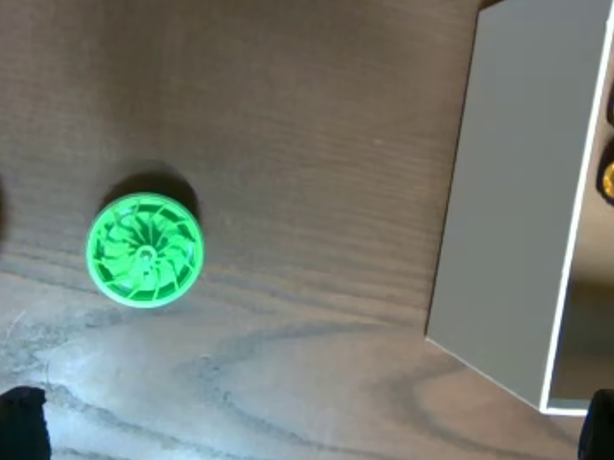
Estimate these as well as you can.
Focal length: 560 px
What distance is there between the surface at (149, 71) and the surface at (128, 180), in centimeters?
5.3
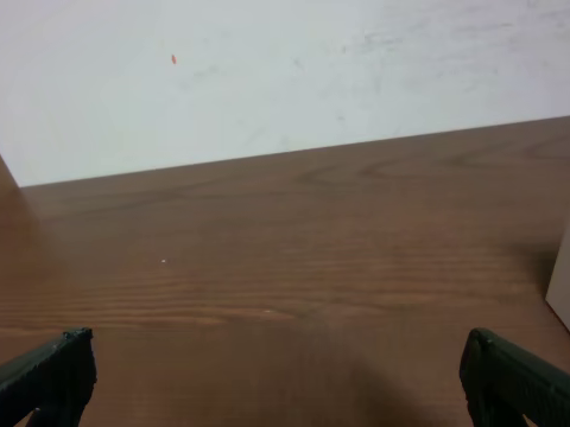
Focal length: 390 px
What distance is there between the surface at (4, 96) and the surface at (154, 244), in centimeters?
38.9
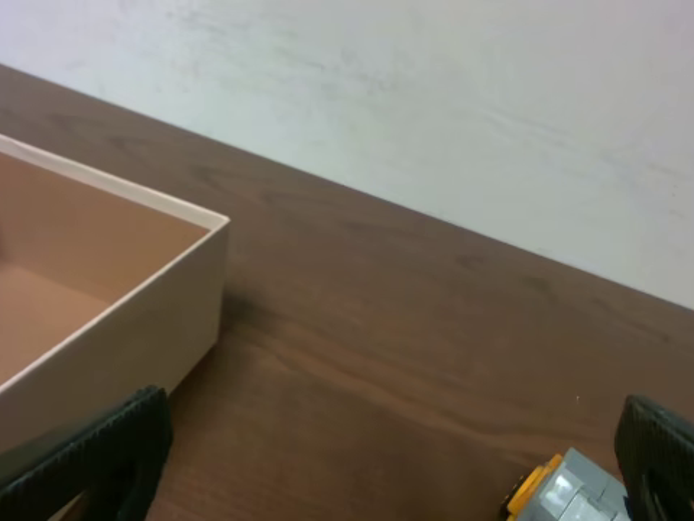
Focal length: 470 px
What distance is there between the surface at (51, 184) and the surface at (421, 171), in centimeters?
40.1
